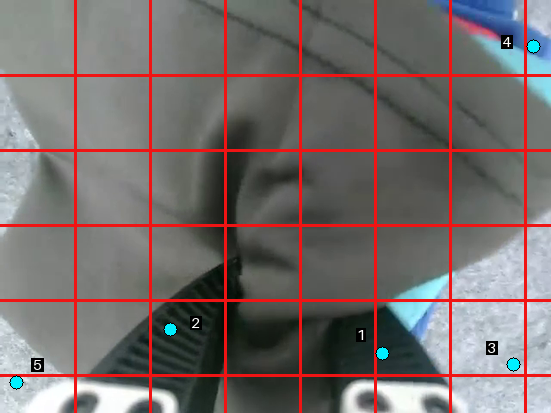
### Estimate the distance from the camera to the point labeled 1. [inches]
The camera is separated from the point labeled 1 by 3.5 in.

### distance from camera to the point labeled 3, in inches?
The photo places the point labeled 3 at a depth of 9.1 in.

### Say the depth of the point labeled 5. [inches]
The camera sees the point labeled 5 at a depth of 9.2 in.

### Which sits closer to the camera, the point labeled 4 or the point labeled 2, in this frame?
Weighing the point labeled 4 against the point labeled 2 for camera distance, the nearer is the point labeled 2.

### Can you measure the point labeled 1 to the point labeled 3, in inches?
The Euclidean distance from the point labeled 1 to the point labeled 3 measures 7.5 in.

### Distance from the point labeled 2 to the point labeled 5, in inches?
The straight-line distance between the point labeled 5 and the point labeled 2 is 8.2 in.

